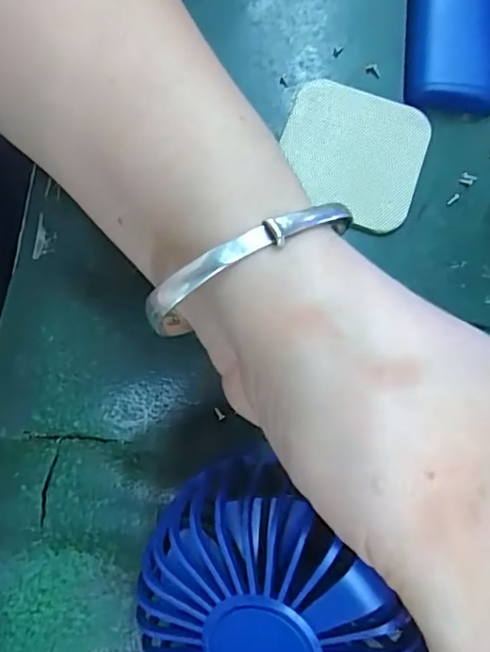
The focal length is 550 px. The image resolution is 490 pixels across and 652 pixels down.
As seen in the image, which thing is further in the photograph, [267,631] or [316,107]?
[316,107]

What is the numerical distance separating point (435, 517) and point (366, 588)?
49mm

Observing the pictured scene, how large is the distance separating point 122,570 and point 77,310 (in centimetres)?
10.2

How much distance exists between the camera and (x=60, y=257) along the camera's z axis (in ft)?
0.782

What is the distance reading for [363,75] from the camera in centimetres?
26.0

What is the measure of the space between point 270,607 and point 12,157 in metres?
0.361

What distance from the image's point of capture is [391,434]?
11.3cm

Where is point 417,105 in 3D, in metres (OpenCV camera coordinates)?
(0.082, -0.105, 0.253)

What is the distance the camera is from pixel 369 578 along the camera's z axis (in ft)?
0.490

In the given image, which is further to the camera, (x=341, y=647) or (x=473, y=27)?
(x=473, y=27)

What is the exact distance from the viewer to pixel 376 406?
0.114 m

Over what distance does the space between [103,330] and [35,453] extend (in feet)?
0.177

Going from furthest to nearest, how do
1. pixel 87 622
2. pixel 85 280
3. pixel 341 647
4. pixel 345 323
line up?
pixel 85 280
pixel 87 622
pixel 341 647
pixel 345 323

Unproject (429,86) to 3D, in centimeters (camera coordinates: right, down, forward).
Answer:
(8.5, -11.2, 24.7)

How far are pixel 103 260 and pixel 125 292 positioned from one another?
20mm

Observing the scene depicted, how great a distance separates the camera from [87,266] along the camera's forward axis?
23.9cm

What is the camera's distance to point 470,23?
0.255 meters

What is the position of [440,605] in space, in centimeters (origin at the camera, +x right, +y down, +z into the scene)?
(3.8, 5.4, 11.1)

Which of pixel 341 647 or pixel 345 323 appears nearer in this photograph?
pixel 345 323

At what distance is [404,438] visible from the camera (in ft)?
0.369

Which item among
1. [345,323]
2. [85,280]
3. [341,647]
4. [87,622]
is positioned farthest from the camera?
[85,280]

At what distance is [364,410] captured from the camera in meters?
0.115

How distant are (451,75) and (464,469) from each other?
204 millimetres
